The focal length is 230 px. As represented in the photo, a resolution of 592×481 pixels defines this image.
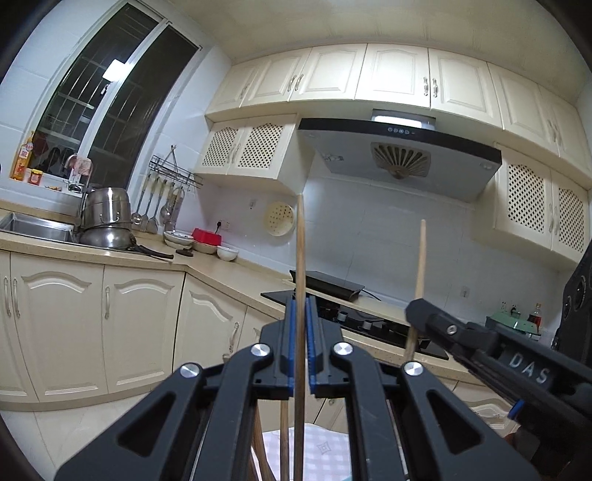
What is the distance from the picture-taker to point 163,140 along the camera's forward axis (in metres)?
1.191

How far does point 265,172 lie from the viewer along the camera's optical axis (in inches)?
47.25

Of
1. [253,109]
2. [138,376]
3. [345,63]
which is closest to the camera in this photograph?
[138,376]

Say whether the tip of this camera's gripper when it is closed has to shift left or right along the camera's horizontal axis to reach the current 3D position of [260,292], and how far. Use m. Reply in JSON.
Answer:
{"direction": "left", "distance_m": 0.158}

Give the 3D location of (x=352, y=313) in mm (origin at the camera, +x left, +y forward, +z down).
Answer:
(-208, 829, 250)

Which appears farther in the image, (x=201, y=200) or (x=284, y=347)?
(x=201, y=200)

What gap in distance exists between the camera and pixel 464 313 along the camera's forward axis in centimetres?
95.7

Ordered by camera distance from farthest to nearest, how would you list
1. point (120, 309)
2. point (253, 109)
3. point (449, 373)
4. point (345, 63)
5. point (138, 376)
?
point (253, 109)
point (345, 63)
point (138, 376)
point (120, 309)
point (449, 373)

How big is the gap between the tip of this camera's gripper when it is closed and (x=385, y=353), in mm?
618

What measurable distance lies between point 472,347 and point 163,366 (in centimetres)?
134.9

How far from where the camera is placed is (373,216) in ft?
4.084

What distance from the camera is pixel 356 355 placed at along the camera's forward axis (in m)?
0.075

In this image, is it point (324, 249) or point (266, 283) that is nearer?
point (266, 283)

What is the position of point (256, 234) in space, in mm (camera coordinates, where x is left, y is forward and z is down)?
(291, 1560, -94)

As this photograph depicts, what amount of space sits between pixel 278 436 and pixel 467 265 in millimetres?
1199

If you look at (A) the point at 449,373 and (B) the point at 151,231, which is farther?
(B) the point at 151,231

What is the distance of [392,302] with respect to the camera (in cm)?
114.5

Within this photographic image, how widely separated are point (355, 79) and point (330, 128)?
1.299 ft

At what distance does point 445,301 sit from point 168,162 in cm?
189.5

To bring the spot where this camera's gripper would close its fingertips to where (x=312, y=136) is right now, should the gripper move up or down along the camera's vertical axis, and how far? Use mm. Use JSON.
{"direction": "up", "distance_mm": 552}

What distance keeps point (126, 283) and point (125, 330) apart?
22.4 centimetres

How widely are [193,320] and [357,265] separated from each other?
91.4 centimetres

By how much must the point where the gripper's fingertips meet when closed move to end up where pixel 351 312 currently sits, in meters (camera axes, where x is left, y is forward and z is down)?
(-0.204, 0.696, 0.212)

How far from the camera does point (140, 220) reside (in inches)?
47.26

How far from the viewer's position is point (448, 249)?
1.042m

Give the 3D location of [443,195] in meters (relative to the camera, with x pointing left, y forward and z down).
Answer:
(-0.822, 1.077, -0.293)

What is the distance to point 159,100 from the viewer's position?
1095mm
